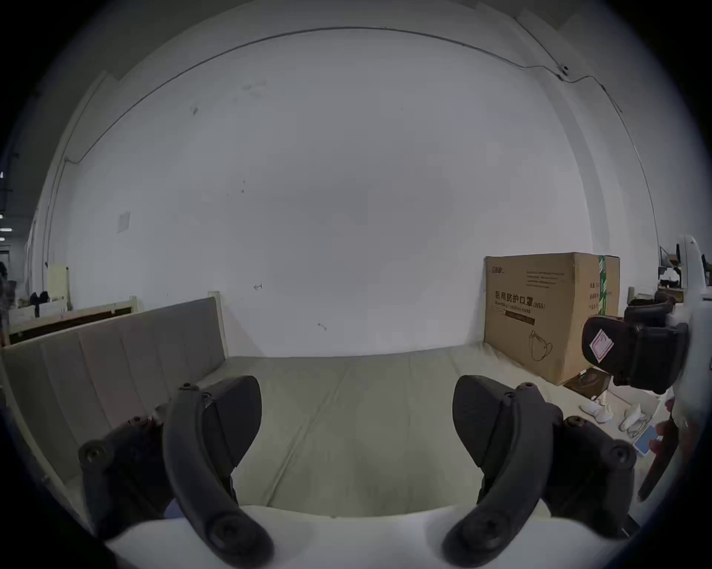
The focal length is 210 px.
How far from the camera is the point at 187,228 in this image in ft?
3.247

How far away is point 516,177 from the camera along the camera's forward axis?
100.9 cm

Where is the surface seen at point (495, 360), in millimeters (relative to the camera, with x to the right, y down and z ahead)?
(653, 353, 811)

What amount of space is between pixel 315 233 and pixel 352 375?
696mm

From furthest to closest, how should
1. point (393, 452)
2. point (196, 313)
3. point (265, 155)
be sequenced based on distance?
point (265, 155) → point (196, 313) → point (393, 452)

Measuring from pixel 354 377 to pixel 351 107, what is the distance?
4.764 ft

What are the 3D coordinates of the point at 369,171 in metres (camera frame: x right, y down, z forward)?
(0.069, -0.600, 1.002)

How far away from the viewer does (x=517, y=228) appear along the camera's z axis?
1042 millimetres

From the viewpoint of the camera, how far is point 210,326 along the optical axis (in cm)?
90.3

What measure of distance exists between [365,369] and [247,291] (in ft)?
2.381

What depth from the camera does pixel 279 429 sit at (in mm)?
494

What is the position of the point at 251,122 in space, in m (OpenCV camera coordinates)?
(-0.651, -1.020, 0.950)

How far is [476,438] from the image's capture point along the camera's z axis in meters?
0.064

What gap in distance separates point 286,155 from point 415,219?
78.7 centimetres

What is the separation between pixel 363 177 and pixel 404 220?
1.016 ft

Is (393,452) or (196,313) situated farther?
(196,313)

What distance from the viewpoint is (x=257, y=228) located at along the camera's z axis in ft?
3.318

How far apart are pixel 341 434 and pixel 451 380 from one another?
0.475 metres

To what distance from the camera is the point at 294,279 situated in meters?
1.038

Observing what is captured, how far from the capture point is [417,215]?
3.370 feet

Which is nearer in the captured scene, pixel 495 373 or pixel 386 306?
pixel 495 373

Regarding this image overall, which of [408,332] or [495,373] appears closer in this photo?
[495,373]

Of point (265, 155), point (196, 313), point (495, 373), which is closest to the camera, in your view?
point (495, 373)
